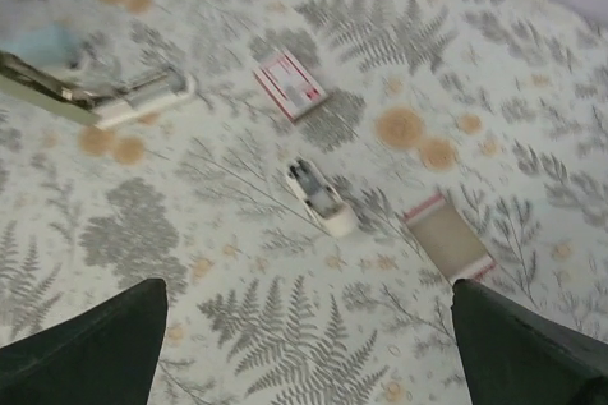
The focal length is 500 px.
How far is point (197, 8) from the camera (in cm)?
51.1
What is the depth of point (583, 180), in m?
0.38
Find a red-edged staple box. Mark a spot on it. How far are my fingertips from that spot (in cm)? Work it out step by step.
Where the fingertips would meet: at (308, 291), depth ≈ 14.9 cm
Red-edged staple box: at (441, 230), depth ≈ 38.8 cm
Ahead = object depth − fingertip depth = 38.8 − 14.9 = 23.9 cm
Right of the fingertips ≈ 10.2 cm
Down from the fingertips ≈ -1.8 cm
Straight-line distance = √(ahead² + right² + down²) = √(23.9² + 10.2² + (-1.8)²) = 26.0 cm
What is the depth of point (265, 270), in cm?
40.8
